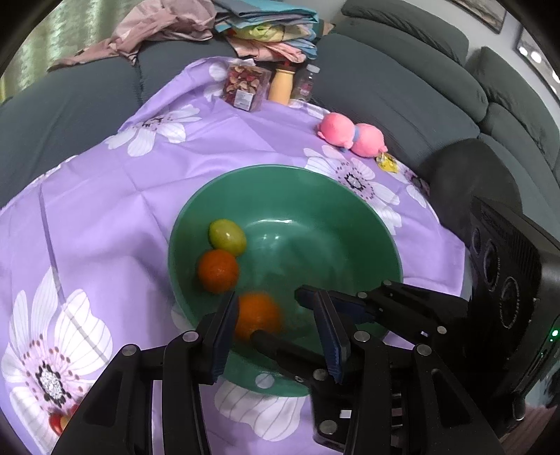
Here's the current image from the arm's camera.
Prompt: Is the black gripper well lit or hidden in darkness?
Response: It is lit well enough to see its shape and parts clearly.

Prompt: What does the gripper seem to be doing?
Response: It seems to be picking up or placing a round fruit-like item in a green bowl.

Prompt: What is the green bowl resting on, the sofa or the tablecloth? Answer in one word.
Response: Tablecloth

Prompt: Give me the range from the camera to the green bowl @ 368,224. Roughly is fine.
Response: 219 millimeters

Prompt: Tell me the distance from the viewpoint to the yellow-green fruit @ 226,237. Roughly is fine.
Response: 214 millimeters

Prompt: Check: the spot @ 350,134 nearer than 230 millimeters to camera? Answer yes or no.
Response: No

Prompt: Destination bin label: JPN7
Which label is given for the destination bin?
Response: JPN7

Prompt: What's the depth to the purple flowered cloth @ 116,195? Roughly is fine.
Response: 235 millimeters

